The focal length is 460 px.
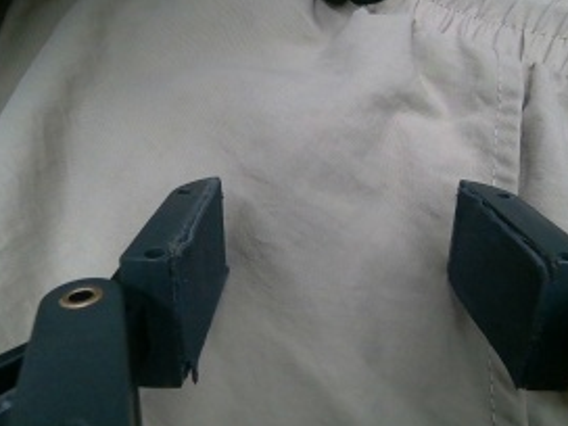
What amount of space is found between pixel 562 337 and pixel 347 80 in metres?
0.116

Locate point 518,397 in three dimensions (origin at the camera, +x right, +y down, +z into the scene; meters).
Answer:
(0.050, 0.039, 0.095)

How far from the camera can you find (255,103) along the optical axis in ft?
0.516

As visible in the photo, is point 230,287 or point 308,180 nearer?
point 230,287

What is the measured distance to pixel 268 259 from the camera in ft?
0.406

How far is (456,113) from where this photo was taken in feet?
0.521

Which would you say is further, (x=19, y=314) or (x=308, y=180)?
(x=308, y=180)

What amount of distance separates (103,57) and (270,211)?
0.305 ft

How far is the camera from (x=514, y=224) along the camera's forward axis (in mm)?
80

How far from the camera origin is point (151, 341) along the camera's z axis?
0.075m

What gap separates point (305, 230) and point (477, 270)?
5.7cm

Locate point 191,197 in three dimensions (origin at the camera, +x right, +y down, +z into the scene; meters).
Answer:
(-0.019, -0.003, 0.093)

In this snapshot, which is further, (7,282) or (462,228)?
(7,282)

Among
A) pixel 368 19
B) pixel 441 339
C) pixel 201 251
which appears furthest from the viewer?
pixel 368 19

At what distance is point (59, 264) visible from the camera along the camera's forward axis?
4.90 inches

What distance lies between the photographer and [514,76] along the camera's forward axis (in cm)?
15.9

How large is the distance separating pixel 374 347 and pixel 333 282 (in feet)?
0.069

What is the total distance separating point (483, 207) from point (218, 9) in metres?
0.135

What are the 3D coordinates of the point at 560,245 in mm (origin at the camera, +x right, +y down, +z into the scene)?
(45, 5, 72)

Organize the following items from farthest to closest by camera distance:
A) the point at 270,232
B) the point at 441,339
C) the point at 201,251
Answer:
the point at 270,232 → the point at 441,339 → the point at 201,251

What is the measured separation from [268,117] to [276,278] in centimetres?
5.9

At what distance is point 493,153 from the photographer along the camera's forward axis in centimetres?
14.4

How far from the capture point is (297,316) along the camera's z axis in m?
0.128
